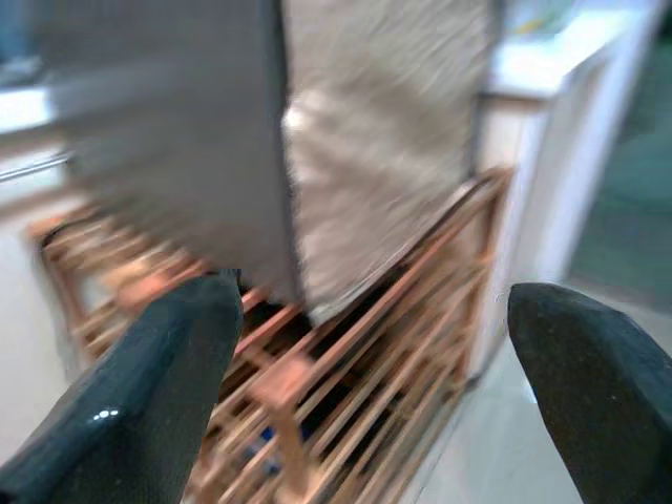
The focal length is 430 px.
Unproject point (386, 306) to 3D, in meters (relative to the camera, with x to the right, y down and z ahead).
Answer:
(0.050, 0.057, 0.454)

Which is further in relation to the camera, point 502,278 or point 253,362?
point 502,278

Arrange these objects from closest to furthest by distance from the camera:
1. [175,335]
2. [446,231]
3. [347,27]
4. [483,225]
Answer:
[175,335], [347,27], [446,231], [483,225]

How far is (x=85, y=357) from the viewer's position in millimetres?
704

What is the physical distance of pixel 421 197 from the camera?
47.3 cm

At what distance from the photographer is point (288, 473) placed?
437mm

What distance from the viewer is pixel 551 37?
938mm

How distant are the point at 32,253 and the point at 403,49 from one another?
23.23 inches

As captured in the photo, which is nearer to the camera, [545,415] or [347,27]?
[545,415]

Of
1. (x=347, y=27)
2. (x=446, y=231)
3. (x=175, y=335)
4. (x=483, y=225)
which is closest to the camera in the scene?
(x=175, y=335)

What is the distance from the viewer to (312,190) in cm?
33.5

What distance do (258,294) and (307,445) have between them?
7.47 inches

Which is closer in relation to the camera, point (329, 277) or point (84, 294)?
point (329, 277)

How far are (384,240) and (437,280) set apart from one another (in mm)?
387

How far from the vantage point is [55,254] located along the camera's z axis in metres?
0.597

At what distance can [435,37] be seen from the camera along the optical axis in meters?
0.395

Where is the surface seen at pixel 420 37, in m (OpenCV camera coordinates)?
(0.071, -0.190, 0.376)

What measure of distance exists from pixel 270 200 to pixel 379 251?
0.133 m

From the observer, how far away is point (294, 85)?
298mm

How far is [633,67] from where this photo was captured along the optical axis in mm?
963

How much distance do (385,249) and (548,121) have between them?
461 millimetres

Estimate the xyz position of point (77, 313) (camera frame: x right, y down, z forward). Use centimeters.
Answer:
(-41.0, 9.5, 66.2)

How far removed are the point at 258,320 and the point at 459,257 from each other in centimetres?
51.6
